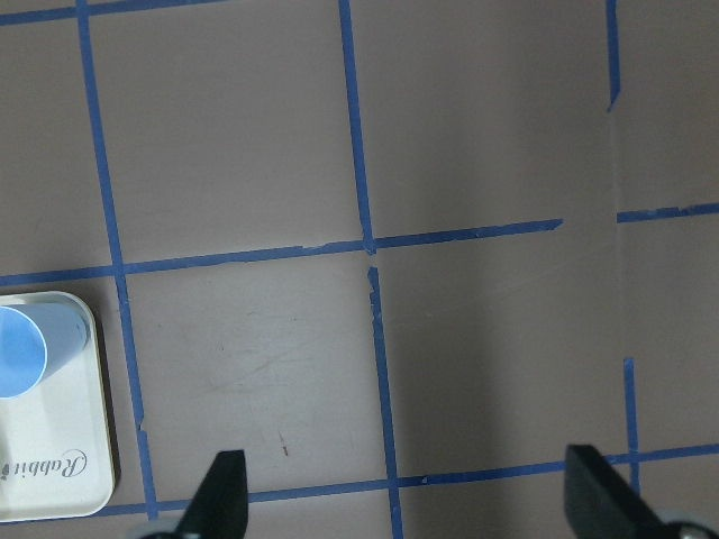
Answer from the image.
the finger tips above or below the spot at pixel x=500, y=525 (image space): Above
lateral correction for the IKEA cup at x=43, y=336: Left
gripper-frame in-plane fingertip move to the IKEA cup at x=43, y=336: Left 272 mm, down 24 mm
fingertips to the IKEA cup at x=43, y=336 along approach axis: 256 mm
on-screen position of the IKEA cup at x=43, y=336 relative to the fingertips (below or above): Above
